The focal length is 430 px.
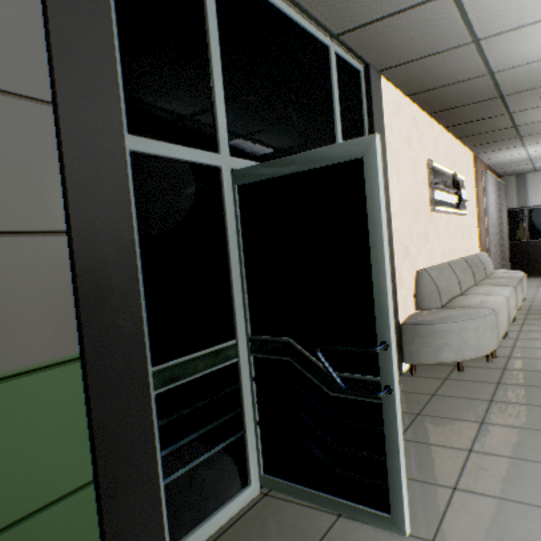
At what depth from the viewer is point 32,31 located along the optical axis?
1667mm

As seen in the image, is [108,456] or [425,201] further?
[425,201]

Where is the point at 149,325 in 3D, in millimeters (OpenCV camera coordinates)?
(-565, 264, 2071)

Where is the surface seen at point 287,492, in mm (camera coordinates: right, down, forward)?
(109, 1327, 2547)

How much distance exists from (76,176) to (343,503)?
2.08 m

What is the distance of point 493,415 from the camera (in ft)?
11.0

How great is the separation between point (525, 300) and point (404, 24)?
23.8ft

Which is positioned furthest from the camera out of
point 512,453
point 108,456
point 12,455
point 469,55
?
point 469,55

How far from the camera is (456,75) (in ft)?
15.4

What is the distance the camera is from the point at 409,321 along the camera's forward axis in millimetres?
4538

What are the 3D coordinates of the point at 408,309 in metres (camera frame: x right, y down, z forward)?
(1.67, 0.47, 5.01)

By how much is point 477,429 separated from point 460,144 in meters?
6.58

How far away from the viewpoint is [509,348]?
5219 mm

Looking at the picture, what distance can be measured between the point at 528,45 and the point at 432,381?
350 centimetres

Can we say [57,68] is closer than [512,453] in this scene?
Yes

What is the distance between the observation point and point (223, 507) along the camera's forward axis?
2.39 meters

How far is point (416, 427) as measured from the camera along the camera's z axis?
3.29 meters

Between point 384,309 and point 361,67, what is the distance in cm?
324

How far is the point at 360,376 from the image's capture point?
215 cm

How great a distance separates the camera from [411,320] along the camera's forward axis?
456 centimetres

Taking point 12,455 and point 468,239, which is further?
point 468,239

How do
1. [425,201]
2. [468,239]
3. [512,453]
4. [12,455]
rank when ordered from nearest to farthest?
[12,455] < [512,453] < [425,201] < [468,239]

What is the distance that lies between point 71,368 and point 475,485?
2.28 meters
